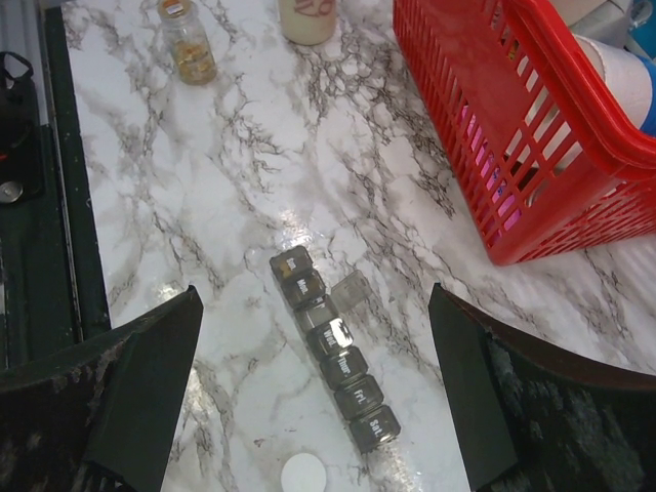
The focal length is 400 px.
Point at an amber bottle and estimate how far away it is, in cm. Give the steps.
Pixel: (190, 42)
Edge pixels: (168, 46), (205, 34)
Span in pixels = √((205 − 168)² + (46 − 34)²) = 39 px
True span ≈ 4.8 cm
Distance from the camera = focal length × true span ÷ span in pixels = 400 × 4.8 ÷ 39 = 49.2 cm
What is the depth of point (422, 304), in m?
0.41
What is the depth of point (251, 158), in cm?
48.6
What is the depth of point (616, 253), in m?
0.43
